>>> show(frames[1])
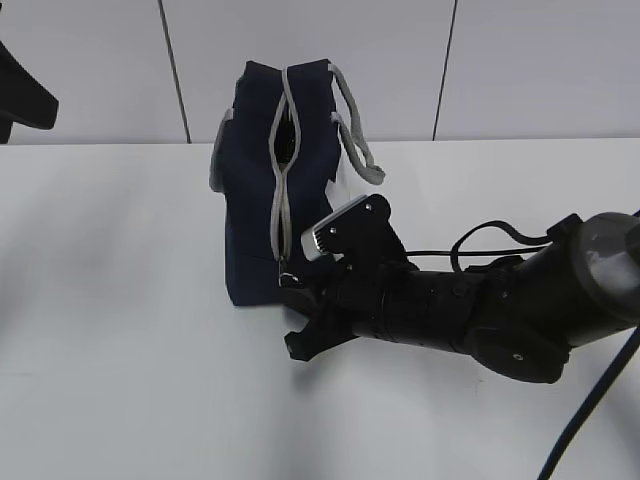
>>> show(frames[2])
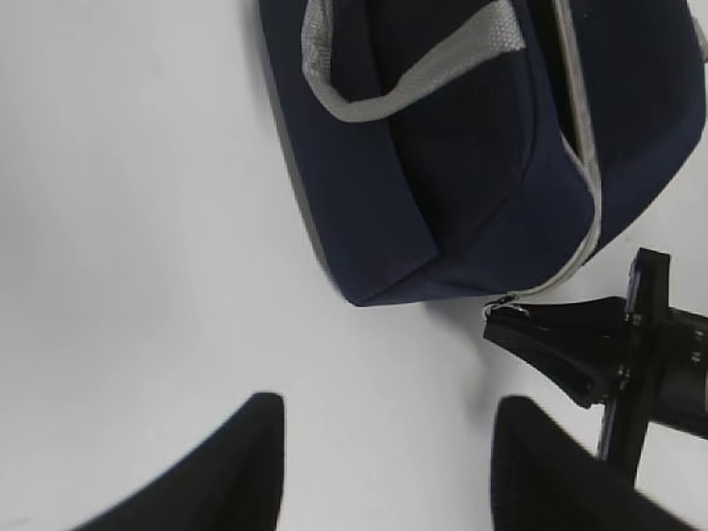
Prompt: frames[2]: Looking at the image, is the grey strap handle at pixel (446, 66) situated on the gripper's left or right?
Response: right

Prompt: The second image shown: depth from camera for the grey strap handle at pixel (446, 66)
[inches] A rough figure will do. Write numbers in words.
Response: ten inches

